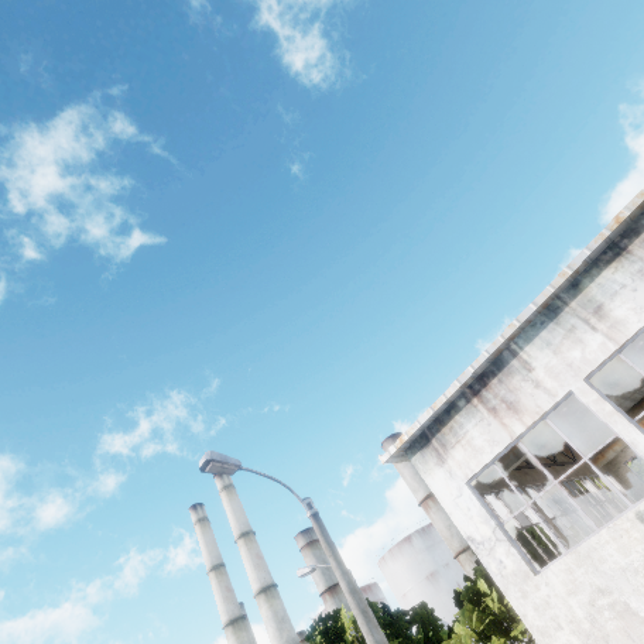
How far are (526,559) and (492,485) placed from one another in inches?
154

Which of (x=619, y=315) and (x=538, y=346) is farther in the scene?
(x=538, y=346)

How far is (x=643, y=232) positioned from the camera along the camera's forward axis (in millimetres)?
10745

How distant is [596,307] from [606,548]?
216 inches

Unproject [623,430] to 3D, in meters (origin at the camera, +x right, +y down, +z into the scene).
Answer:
(6.74, 2.46, 10.20)

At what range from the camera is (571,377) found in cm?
1114

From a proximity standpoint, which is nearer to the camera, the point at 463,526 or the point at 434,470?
the point at 463,526

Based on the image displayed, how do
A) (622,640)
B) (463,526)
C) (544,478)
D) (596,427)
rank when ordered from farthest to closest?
(596,427) → (544,478) → (463,526) → (622,640)

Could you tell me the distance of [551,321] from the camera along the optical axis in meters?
11.7

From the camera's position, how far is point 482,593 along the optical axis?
90.2 ft

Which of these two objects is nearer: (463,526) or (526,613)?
(526,613)

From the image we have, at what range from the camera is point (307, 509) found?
10335 millimetres

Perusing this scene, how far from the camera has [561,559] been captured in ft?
34.4

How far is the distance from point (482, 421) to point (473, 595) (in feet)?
69.5

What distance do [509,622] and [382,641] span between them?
2742cm

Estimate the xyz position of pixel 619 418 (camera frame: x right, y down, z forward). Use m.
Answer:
(6.71, 2.23, 10.30)

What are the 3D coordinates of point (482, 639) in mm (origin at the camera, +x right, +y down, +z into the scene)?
(10073, 19966, 27708)

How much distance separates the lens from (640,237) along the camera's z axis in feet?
35.3

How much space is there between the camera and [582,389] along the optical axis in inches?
430

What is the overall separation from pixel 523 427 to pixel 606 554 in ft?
10.4

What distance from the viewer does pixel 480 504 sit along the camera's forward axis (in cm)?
1201

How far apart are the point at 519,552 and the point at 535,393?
13.2 feet

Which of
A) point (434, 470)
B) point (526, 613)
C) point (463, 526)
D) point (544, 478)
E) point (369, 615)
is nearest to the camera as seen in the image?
point (369, 615)
